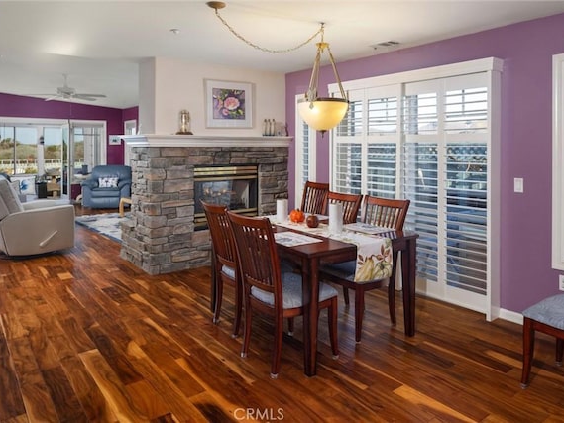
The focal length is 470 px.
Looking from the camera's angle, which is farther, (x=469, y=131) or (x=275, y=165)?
(x=275, y=165)

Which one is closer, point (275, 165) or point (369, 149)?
point (369, 149)

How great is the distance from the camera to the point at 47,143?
10764 mm

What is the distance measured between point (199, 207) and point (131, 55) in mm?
1865

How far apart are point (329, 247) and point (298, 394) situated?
908mm

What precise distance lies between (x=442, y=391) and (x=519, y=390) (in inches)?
17.6

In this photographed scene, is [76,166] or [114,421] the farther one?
[76,166]

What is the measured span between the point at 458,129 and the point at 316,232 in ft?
5.28

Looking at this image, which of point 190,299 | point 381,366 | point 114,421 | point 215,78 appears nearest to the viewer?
point 114,421

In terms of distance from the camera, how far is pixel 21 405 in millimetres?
2550

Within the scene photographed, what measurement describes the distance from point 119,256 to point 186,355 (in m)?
3.28

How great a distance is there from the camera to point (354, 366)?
300 cm

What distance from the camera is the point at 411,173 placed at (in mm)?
4442

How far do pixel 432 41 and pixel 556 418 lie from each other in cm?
319

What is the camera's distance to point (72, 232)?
624 centimetres

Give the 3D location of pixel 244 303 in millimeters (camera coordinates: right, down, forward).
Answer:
(-269, 661, 3343)

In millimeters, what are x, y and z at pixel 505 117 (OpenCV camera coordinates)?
(1803, -761, 3724)

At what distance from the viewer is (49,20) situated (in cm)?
378

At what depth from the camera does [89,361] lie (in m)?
3.07

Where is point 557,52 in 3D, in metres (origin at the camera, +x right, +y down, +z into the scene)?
(2.02, -1.16, 3.37)

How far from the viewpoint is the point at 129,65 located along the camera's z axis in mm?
5888

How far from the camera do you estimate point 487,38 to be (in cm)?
382

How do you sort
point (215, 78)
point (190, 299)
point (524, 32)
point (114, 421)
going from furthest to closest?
point (215, 78) → point (190, 299) → point (524, 32) → point (114, 421)
